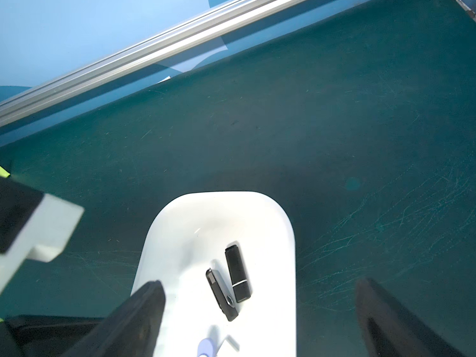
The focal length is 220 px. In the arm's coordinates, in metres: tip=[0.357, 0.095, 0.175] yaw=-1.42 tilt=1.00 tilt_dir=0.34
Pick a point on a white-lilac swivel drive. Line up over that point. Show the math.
White-lilac swivel drive: pixel (207, 352)
Where the gripper would land: (297, 302)
Offset right in the image ≈ -0.099 m
Offset up in the image ≈ -0.045 m
Image right, in the arm's axes = (cos(yaw), sin(yaw)) = (cos(-1.42), sin(-1.42)) = (0.150, -0.989)
Image up, in the arm's axes = (-sin(yaw), cos(yaw)) = (0.989, 0.150)
Move = offset right × image right + offset up × image up = -0.099 × (0.150, -0.989) + (-0.045) × (0.989, 0.150) = (-0.059, 0.091) m
Goal = tip + move = (0.357, 0.095) + (-0.059, 0.091) = (0.298, 0.186) m
Length of the move = √((-0.059)² + 0.091²) = 0.108 m
Lined up before moving (within 0.02 m)? 0.108 ≥ 0.02, so no
